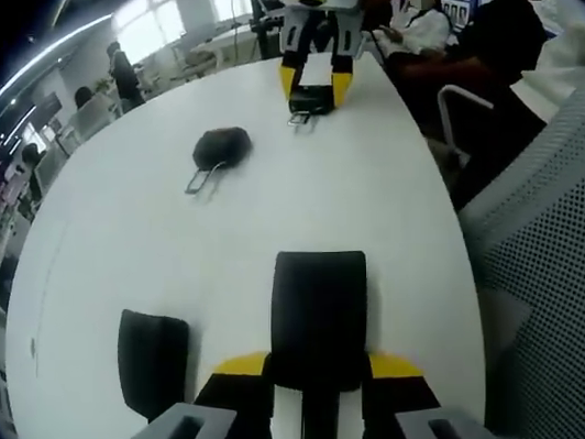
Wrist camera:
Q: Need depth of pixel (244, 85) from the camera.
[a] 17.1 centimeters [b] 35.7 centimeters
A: b
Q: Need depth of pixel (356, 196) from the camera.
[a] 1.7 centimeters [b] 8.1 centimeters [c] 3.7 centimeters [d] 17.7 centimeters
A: d
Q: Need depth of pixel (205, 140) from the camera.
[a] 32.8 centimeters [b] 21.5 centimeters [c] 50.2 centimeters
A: b
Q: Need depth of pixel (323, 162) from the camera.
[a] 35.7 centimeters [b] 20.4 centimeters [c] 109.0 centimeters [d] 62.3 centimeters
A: b
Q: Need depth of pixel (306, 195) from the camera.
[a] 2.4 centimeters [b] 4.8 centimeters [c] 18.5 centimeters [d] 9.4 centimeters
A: c
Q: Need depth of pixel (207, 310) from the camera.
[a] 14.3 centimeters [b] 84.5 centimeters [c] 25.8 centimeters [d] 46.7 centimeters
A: a
